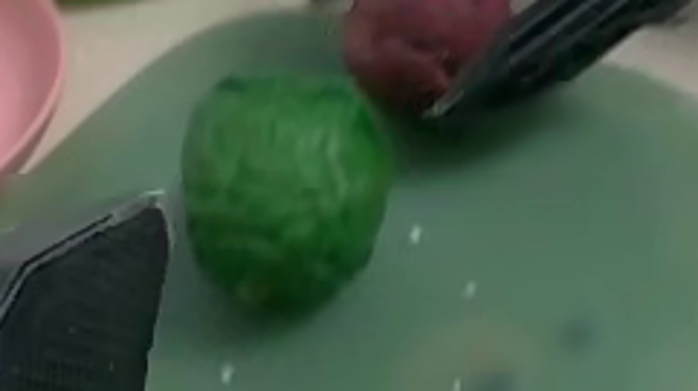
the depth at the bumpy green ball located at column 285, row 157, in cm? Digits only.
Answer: 27.1
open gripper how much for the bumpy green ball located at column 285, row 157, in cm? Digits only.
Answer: 4.9
